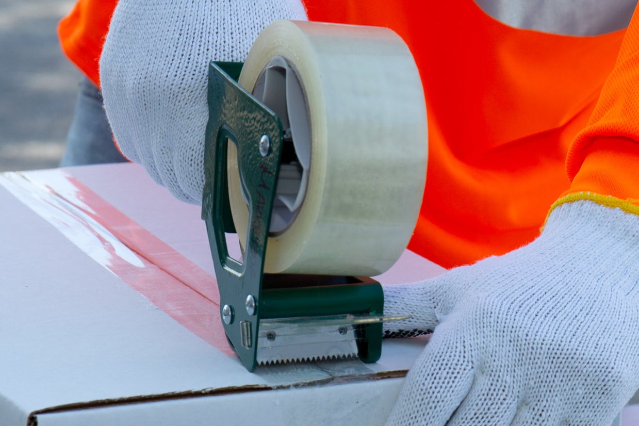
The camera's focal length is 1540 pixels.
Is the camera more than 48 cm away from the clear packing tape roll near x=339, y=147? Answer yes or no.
yes
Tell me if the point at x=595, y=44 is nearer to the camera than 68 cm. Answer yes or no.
no
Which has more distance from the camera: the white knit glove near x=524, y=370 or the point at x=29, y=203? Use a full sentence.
Looking at the point at x=29, y=203 and the white knit glove near x=524, y=370, the one further back is the point at x=29, y=203.
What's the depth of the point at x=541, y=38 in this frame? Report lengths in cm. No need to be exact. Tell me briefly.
The depth of the point at x=541, y=38 is 103 cm.
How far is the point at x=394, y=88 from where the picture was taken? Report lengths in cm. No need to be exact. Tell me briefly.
The depth of the point at x=394, y=88 is 67 cm.
